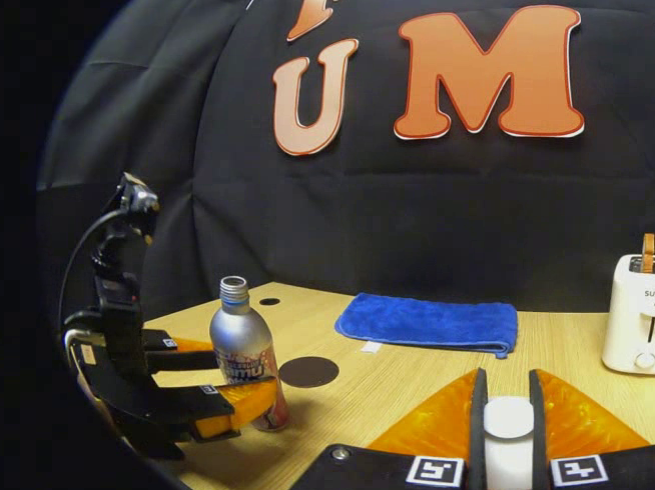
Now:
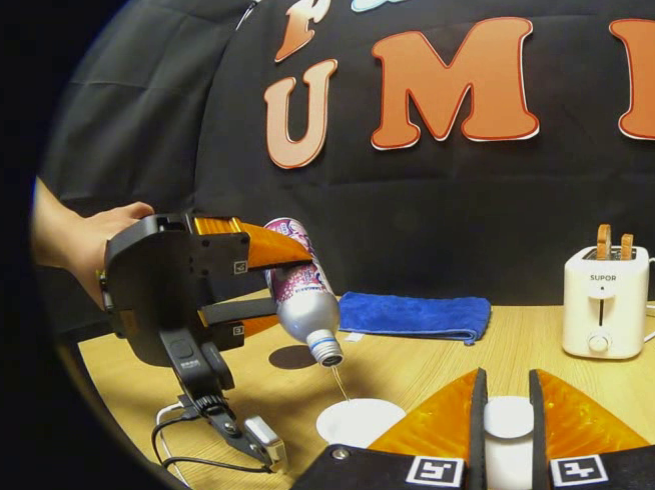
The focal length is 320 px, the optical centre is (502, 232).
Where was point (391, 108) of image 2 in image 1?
[418, 94]
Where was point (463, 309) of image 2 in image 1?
[490, 317]
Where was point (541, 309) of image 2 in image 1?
[568, 316]
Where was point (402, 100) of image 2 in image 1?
[431, 86]
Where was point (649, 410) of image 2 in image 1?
out of view
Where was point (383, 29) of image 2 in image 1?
[411, 9]
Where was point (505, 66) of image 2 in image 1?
[549, 57]
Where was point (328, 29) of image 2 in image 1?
[348, 8]
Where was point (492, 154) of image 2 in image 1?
[530, 151]
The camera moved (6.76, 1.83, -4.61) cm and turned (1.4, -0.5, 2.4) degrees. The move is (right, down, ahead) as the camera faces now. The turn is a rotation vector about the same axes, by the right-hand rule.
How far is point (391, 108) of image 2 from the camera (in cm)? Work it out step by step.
In image 1: (418, 94)
Lens distortion: too large to triangulate
Depth by eye ≈ 61.6 cm
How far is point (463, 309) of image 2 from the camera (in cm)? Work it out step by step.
In image 1: (490, 317)
Lens distortion: too large to triangulate
Depth by eye ≈ 60.1 cm
